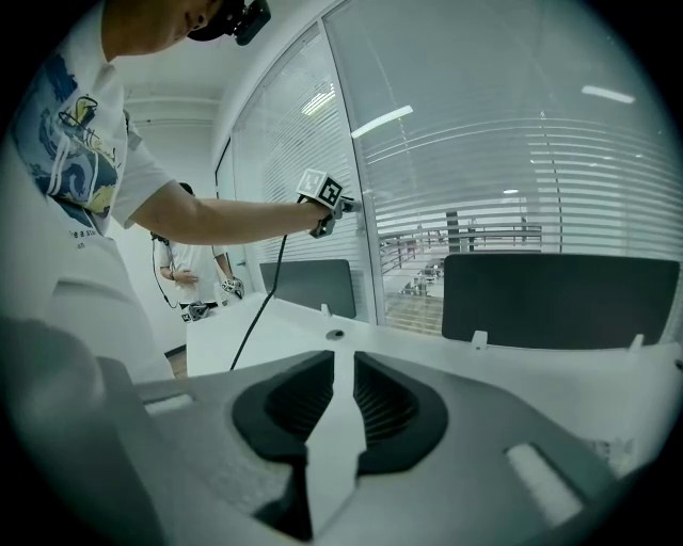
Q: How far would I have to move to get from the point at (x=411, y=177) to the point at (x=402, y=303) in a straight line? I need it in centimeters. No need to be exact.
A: About 37 centimeters
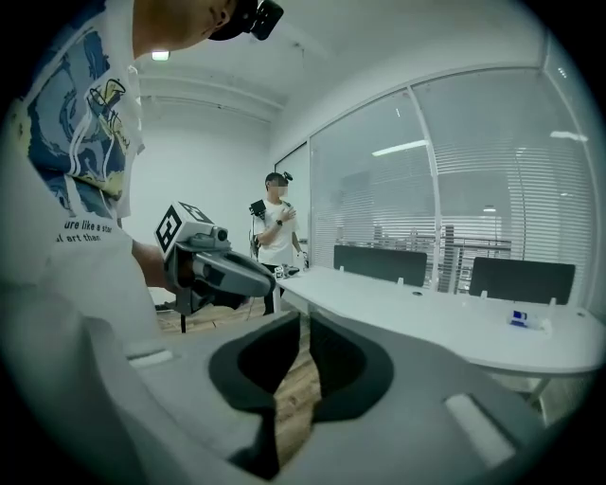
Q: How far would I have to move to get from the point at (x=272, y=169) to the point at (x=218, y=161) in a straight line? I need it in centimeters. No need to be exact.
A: About 91 centimeters
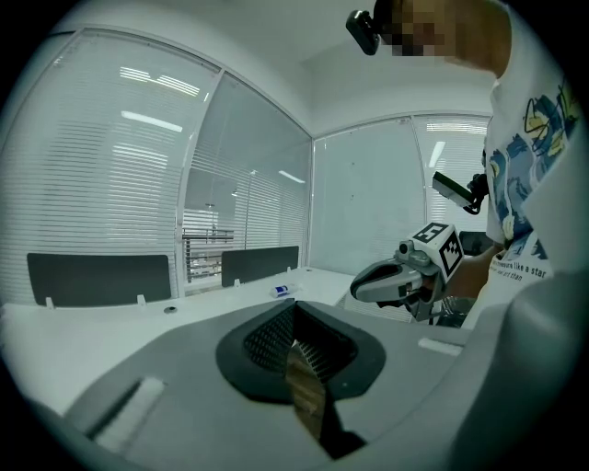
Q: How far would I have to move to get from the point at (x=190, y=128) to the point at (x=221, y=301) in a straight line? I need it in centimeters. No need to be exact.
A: About 98 centimeters
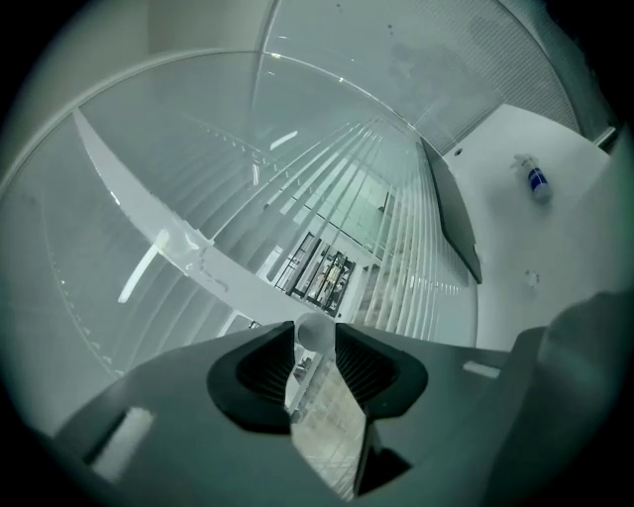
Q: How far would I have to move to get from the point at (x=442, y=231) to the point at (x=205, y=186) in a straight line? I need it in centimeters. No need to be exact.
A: About 44 centimeters
